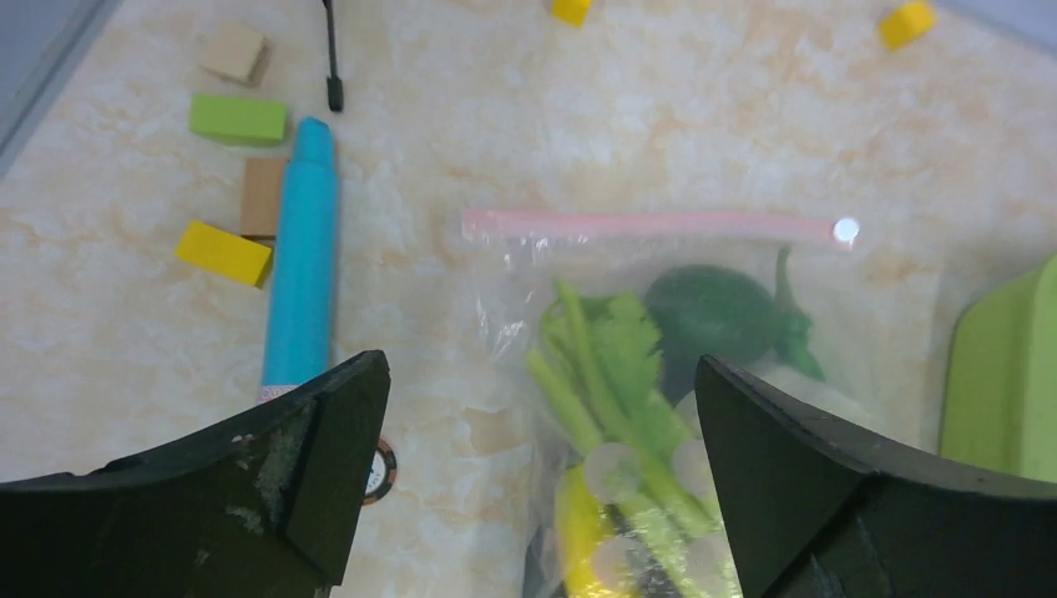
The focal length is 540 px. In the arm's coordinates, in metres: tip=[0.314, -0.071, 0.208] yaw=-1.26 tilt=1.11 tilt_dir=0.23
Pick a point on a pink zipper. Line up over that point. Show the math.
Pink zipper: pixel (486, 223)
Where the gripper would land: (483, 401)
Gap right in the picture ≈ -0.002 m
Gap up in the picture ≈ 0.116 m
Picture right, in the arm's axes = (cos(yaw), sin(yaw)) = (cos(-1.26), sin(-1.26)) = (0.306, -0.952)
Picture up, in the arm's axes = (-sin(yaw), cos(yaw)) = (0.952, 0.306)
Move = gap right × picture right + gap up × picture up = -0.002 × (0.306, -0.952) + 0.116 × (0.952, 0.306) = (0.110, 0.037) m
Goal = tip + move = (0.314, -0.071) + (0.110, 0.037) = (0.424, -0.034) m
Length of the move = √(0.110² + 0.037²) = 0.116 m
Lined up to begin with (within 0.02 m)? 0.116 ≥ 0.02, so no
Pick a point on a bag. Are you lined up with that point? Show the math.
Bag: pixel (618, 295)
Where the gripper would land: (483, 401)
Gap right in the picture ≈ 0.087 m
Gap up in the picture ≈ 0.070 m
Picture right, in the arm's axes = (cos(yaw), sin(yaw)) = (cos(-1.26), sin(-1.26)) = (0.306, -0.952)
Picture up, in the arm's axes = (-sin(yaw), cos(yaw)) = (0.952, 0.306)
Move = gap right × picture right + gap up × picture up = 0.087 × (0.306, -0.952) + 0.070 × (0.952, 0.306) = (0.093, -0.061) m
Goal = tip + move = (0.314, -0.071) + (0.093, -0.061) = (0.407, -0.132) m
Length of the move = √(0.093² + (-0.061)²) = 0.111 m
Lined up (within 0.02 m)? 0.111 ≥ 0.02, so no
